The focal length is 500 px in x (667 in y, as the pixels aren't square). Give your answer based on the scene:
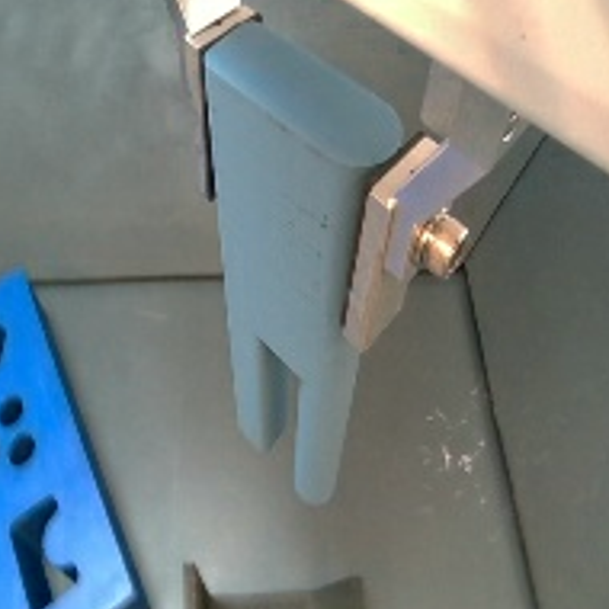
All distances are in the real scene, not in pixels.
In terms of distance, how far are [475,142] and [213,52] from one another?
2.65 inches

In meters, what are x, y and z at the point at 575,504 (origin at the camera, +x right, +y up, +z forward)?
(0.176, -0.099, 0.337)

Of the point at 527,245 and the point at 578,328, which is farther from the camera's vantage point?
the point at 527,245

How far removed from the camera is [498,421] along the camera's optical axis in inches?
15.37

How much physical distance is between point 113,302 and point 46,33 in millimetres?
176

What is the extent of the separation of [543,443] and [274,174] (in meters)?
0.31

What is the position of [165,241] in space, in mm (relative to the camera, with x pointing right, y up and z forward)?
(-124, 42, 440)

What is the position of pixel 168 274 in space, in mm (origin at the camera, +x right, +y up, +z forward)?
(-123, 21, 447)

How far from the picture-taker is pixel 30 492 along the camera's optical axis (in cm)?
31.3

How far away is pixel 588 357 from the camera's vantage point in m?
0.36

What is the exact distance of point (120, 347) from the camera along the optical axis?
0.42 m

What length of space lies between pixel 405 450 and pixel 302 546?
0.10 metres

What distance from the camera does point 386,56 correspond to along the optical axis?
418 millimetres

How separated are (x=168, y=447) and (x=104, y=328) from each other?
10.7 cm

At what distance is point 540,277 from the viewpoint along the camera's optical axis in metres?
0.40

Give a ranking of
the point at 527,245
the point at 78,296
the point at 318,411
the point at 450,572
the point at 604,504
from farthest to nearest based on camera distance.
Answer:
the point at 78,296 > the point at 527,245 > the point at 450,572 > the point at 604,504 > the point at 318,411

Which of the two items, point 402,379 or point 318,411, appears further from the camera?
point 402,379

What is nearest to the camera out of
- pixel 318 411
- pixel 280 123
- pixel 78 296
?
pixel 280 123

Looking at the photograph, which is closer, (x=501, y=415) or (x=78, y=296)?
(x=501, y=415)

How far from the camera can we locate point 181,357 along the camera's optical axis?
16.48 inches

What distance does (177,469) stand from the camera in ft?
1.23

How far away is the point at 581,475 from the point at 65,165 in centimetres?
43.4

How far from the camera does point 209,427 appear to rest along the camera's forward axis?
39.2 centimetres
